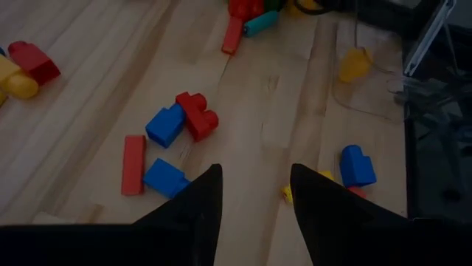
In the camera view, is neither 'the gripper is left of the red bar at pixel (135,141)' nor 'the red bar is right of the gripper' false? no
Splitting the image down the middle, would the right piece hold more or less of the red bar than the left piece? less
